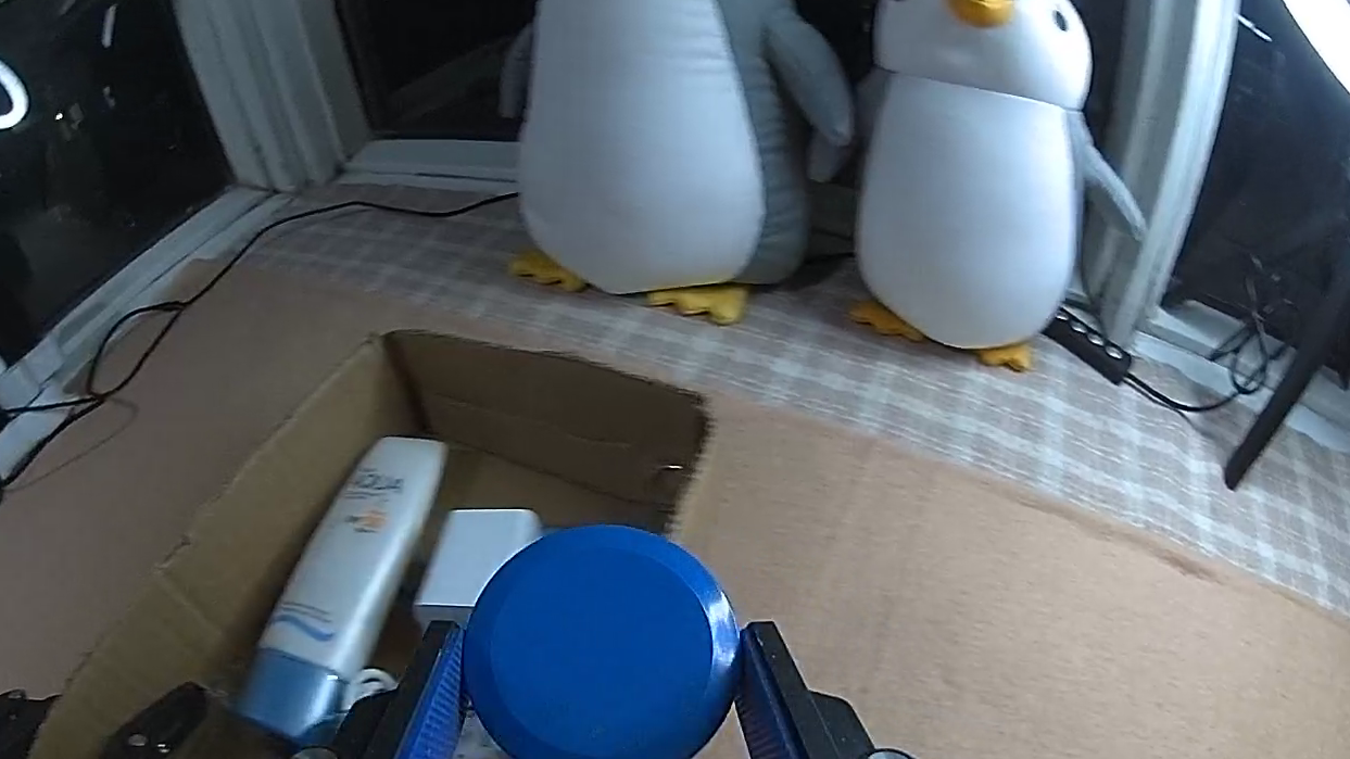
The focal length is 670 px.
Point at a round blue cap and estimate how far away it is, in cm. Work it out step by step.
Position in the image: (598, 648)
Edge pixels: (506, 752), (698, 561)
Size in the image = √((698 - 506)² + (752 - 561)²) = 271 px
Actual size ≈ 4.7 cm
Distance = focal length · actual size / size in the image = 670 · 4.7 / 271 = 11.6 cm
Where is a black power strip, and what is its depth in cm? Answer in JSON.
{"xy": [1070, 330], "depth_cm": 32.1}
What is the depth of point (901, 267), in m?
0.307
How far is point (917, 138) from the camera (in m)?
0.265
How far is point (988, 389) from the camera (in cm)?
31.2
